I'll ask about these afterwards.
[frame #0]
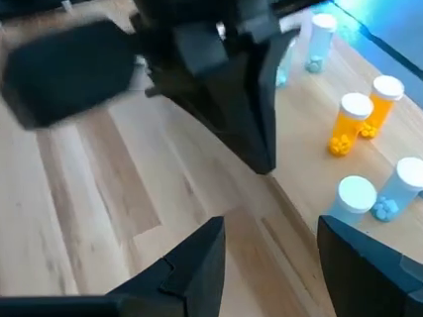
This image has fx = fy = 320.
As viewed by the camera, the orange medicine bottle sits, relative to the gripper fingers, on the right.
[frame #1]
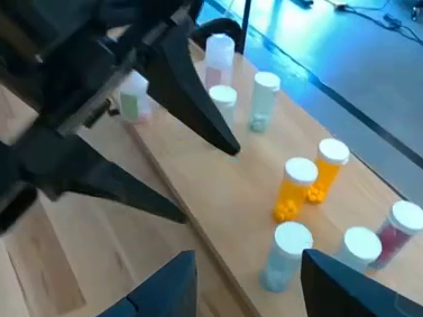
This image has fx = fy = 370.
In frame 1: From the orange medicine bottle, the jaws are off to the left as seen in the photo.
